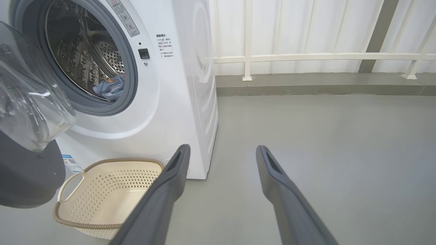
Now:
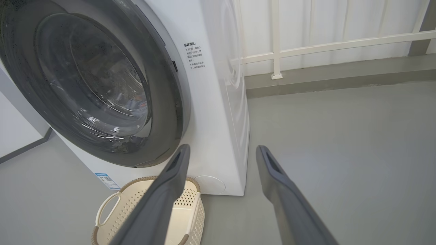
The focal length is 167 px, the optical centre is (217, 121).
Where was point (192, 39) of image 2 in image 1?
[163, 31]
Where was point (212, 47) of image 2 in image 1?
[180, 40]
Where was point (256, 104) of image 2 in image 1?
[227, 102]
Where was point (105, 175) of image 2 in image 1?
[69, 157]
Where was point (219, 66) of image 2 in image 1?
[186, 58]
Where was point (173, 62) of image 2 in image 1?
[146, 49]
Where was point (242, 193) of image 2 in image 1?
[204, 177]
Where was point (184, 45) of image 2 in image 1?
[156, 35]
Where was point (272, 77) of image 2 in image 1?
[243, 78]
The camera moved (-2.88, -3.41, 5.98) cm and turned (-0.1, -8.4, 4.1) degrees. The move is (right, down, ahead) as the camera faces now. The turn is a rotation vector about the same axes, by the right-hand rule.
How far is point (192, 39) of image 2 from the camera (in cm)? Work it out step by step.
Match in image 1: (163, 31)
Lens distortion: small
Without the rotation = (163, 31) rotated by (0.1, 8.4, -4.1) degrees = (183, 37)
Parallax in x = 183 - 192 = -9 px, too small to triangulate
Depth ~ 29.4 cm
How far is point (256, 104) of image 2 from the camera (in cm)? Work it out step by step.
Match in image 1: (227, 102)
Lens distortion: small
Without the rotation = (227, 102) rotated by (0.1, 8.4, -4.1) degrees = (251, 100)
Parallax in x = 251 - 256 = -5 px, too small to triangulate
Depth ~ 109.2 cm
